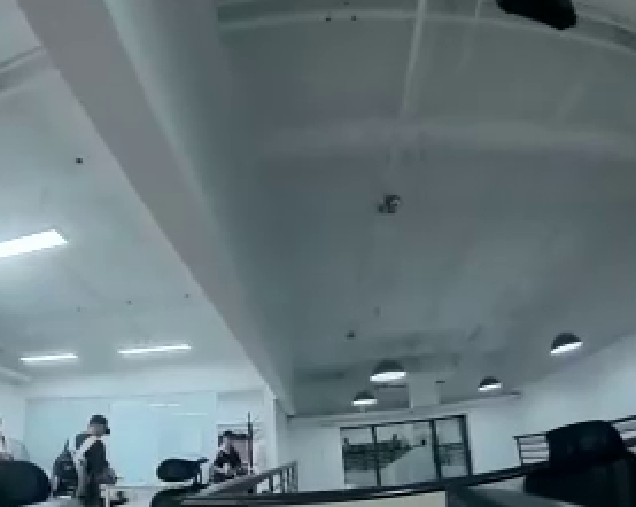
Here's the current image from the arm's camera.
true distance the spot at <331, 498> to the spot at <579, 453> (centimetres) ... 97
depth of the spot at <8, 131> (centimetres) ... 224
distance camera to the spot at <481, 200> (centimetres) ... 378
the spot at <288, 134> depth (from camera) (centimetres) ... 290
